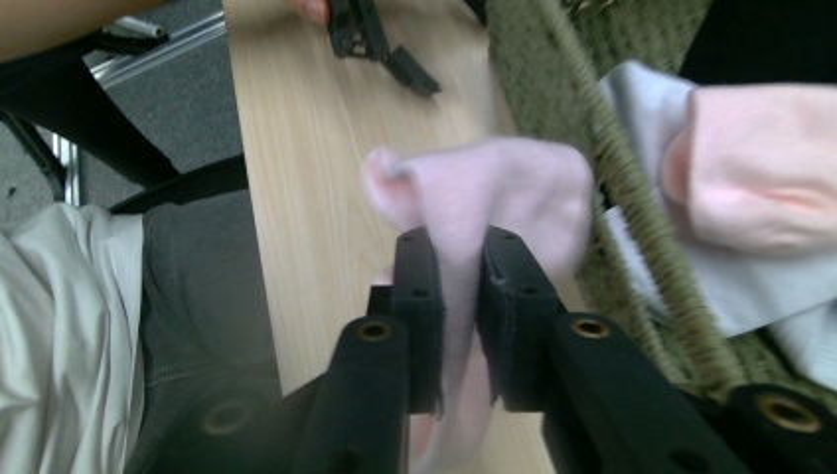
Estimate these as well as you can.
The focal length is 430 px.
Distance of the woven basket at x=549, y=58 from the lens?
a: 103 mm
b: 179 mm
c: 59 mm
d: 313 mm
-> b
